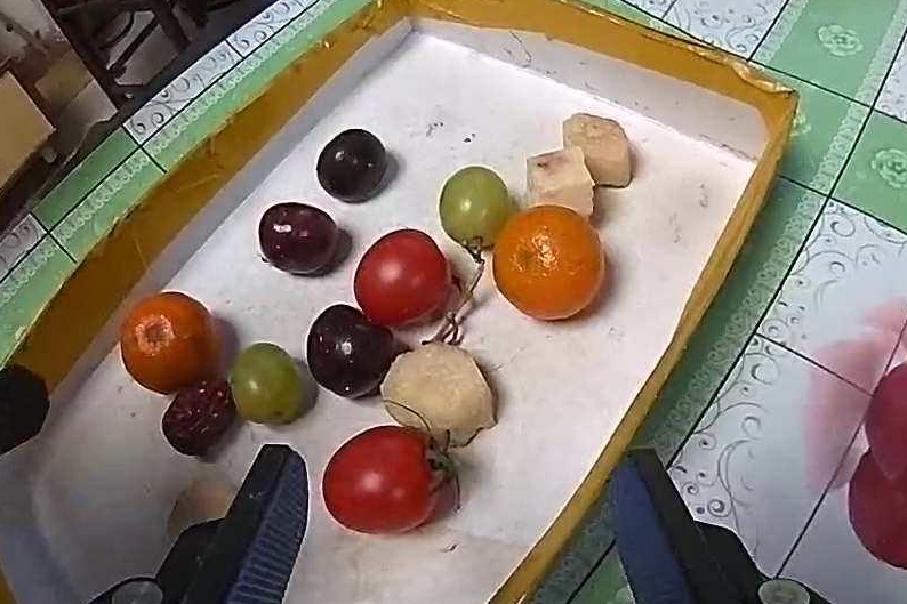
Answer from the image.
1. What's the actual width across the dark cherry near [298, 239]?
1.2 inches
2. Jaw opening for the cherry tomato near [387, 481]?
1.3 inches
3. What's the z-distance of the dark fruit near [355, 161] from the camera?
10.3 inches
4. Please tell me whether the dark cherry near [298, 239] or the tray near [457, 79] is farther from the camera.
the tray
